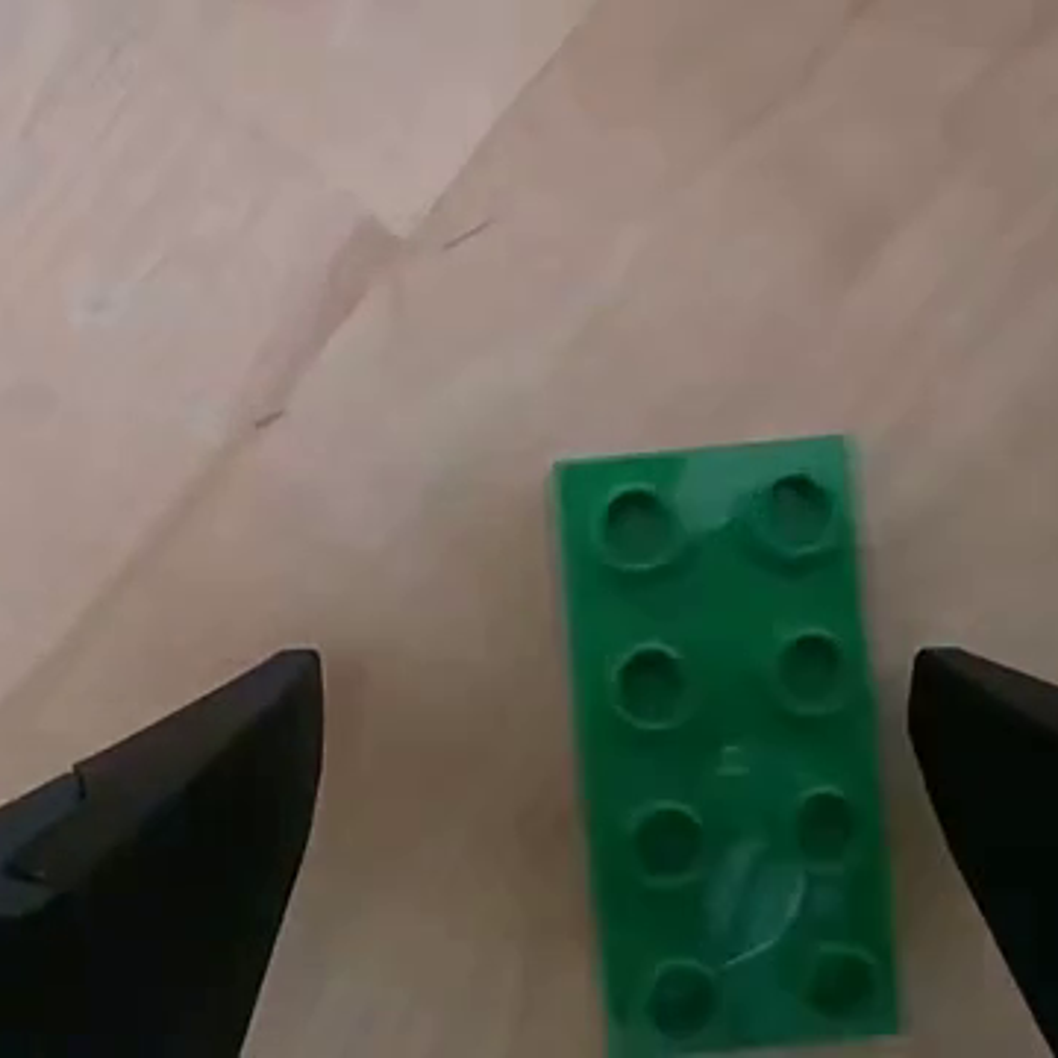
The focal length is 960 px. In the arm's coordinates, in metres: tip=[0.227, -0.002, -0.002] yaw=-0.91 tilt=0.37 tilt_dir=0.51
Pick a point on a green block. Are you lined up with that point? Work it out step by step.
Green block: at (706, 530)
Where the gripper would land: (609, 704)
Error right in the picture ≈ 0.008 m
Error up in the picture ≈ 0.020 m
Picture right, in the arm's axes = (cos(yaw), sin(yaw)) = (cos(-0.91), sin(-0.91)) = (0.614, -0.790)
Picture up, in the arm's axes = (-sin(yaw), cos(yaw)) = (0.790, 0.614)
Move = error right × picture right + error up × picture up = 0.008 × (0.614, -0.790) + 0.020 × (0.790, 0.614) = (0.021, 0.006) m
Goal = tip + move = (0.227, -0.002) + (0.021, 0.006) = (0.248, 0.004) m
Distance to move = √(0.021² + 0.006²) = 0.022 m
Lined up (within 0.02 m)? 0.022 ≥ 0.02, so no
